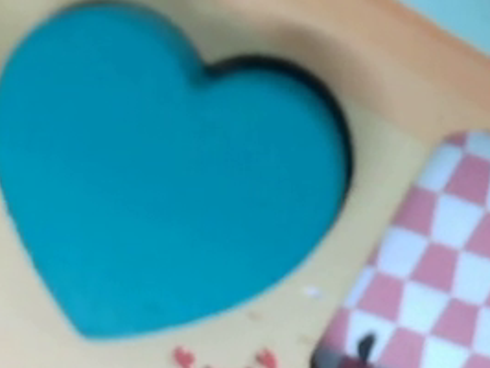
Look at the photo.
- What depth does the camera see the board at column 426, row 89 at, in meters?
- That's 0.094 m.
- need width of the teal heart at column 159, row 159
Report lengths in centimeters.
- About 2.7 cm.
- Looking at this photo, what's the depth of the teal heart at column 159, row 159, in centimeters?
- I'd say 9.0 cm.
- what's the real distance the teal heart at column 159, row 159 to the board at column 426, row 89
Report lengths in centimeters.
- ~2.3 cm
